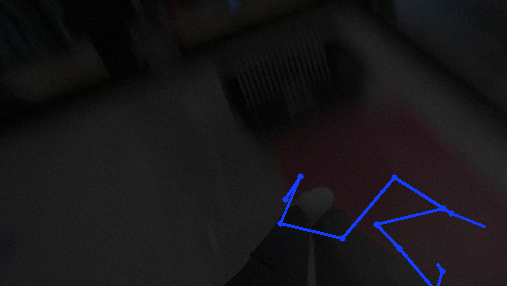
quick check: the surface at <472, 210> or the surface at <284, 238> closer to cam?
the surface at <284, 238>
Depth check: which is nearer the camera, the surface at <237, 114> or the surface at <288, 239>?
the surface at <288, 239>
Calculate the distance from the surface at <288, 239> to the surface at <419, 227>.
26.5 cm
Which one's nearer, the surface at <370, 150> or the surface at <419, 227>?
the surface at <419, 227>
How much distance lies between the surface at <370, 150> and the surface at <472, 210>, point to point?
10.8 cm
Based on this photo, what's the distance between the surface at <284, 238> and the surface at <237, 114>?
33.7 cm
